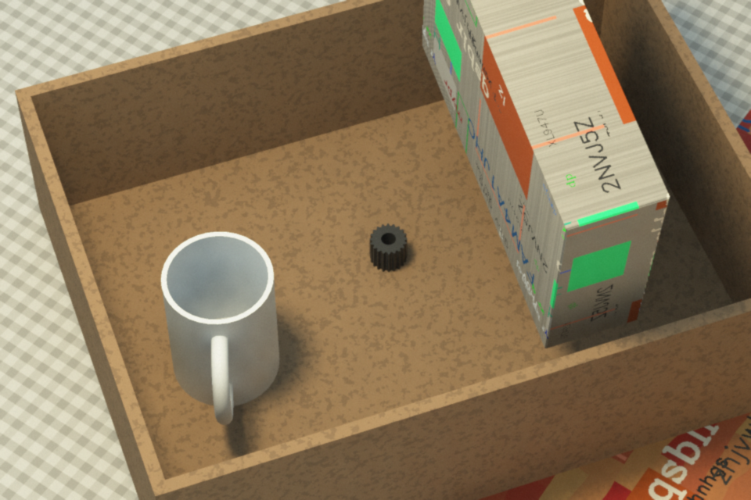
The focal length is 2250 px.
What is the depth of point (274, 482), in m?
1.240
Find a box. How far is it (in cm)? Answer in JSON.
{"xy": [551, 155], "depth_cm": 119.1}
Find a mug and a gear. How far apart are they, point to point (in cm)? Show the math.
Mug: at (224, 346), depth ≈ 130.7 cm
Gear: at (388, 248), depth ≈ 142.0 cm
Gap across the image ≈ 11.2 cm
Depth gap = 142.0 - 130.7 = 11.3 cm
Distance = √(gap across the image² + depth gap²) = √(11.2² + 11.3²) = 15.9 cm
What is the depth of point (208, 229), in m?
1.454
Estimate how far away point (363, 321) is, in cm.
141.2
